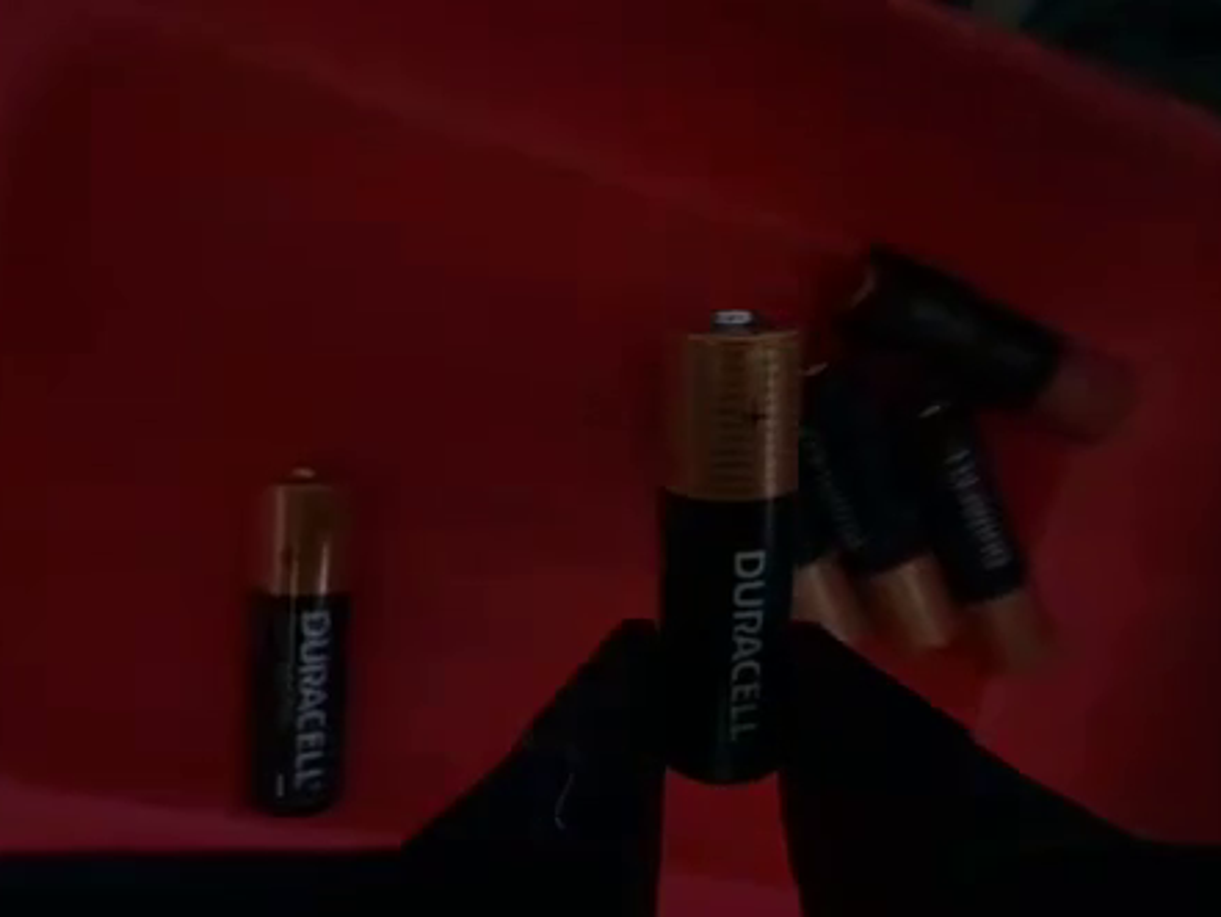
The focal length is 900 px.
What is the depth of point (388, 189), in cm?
12.5
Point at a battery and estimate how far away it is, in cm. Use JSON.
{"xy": [736, 586], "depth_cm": 9.3}
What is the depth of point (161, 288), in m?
0.122
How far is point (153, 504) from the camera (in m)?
0.128
